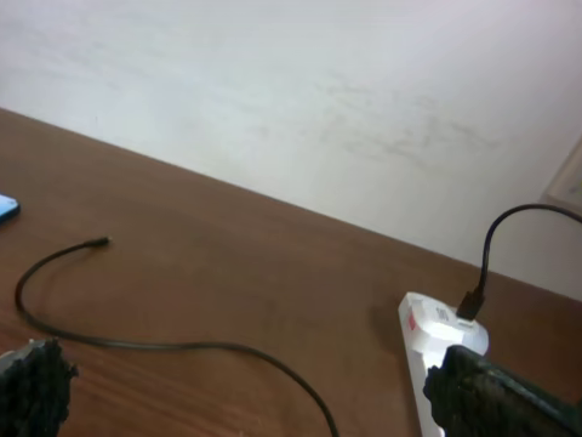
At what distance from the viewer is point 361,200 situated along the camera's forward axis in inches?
24.90

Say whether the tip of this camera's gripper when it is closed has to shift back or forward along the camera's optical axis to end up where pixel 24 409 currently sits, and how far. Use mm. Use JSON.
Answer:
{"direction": "back", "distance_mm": 19}

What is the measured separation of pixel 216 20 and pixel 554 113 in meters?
0.474

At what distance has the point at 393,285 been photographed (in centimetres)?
51.8

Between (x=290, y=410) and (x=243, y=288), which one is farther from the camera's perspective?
(x=243, y=288)

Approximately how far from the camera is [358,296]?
0.468 m

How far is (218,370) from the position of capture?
12.14 inches

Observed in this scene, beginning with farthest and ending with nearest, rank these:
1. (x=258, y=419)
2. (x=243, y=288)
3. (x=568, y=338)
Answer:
(x=568, y=338), (x=243, y=288), (x=258, y=419)

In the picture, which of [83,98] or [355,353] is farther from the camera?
[83,98]

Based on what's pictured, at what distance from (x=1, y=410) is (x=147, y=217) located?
1.380 ft

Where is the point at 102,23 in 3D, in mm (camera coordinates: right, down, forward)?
(-276, -285, 548)

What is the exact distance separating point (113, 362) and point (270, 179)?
0.400 metres

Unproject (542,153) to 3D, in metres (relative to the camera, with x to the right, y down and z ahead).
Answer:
(0.349, -0.091, 0.578)

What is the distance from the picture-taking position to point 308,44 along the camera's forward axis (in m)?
0.542

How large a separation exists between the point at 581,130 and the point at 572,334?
27.4 cm

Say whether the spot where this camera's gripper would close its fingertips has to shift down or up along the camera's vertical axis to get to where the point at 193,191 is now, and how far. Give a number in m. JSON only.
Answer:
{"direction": "up", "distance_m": 0.075}

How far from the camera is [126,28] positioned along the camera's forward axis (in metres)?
0.550

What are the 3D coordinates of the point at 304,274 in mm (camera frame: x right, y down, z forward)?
(16, 67, 473)

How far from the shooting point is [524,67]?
534 mm

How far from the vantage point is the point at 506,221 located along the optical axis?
0.628 meters

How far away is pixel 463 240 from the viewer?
646 mm

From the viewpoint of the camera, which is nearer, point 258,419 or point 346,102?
point 258,419

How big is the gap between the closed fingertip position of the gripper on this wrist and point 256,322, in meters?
0.286

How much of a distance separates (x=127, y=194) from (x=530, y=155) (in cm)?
55.8

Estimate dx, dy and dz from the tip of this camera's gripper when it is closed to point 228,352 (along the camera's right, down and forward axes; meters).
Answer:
(-0.044, 0.078, 0.234)

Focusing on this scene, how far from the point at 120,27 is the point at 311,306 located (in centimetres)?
47.6

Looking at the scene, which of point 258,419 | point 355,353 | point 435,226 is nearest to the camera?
point 258,419
